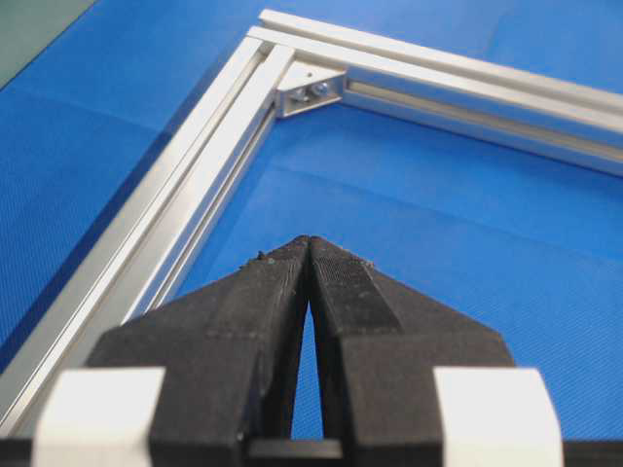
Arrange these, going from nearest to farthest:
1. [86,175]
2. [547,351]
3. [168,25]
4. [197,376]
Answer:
[197,376] → [547,351] → [86,175] → [168,25]

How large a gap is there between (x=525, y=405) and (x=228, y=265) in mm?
205

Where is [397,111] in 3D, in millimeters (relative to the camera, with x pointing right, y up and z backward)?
(51, 61, -322)

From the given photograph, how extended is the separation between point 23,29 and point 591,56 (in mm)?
338

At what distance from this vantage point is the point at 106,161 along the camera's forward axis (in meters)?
0.294

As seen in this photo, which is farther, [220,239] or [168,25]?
[168,25]

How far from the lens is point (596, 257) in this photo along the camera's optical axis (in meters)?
0.282

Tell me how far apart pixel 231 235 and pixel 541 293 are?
0.447 ft

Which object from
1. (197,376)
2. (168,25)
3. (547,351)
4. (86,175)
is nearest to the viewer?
(197,376)

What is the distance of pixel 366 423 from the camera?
6.2cm

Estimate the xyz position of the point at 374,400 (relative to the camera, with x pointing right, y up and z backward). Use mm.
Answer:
(8, -18, -65)

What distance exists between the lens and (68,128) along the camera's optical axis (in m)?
0.306

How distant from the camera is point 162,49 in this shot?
35.2cm

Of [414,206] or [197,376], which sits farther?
[414,206]

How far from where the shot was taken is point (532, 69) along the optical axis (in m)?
0.367

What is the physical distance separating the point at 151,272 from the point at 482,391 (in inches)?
6.65

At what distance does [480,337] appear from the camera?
0.074 metres

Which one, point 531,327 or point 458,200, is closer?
point 531,327

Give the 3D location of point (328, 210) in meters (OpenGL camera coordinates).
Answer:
(0.013, 0.009, -0.285)

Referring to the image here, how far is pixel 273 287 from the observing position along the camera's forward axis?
0.102m

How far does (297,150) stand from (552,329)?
0.143 metres

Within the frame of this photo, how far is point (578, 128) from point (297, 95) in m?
0.144

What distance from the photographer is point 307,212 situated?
0.283 m
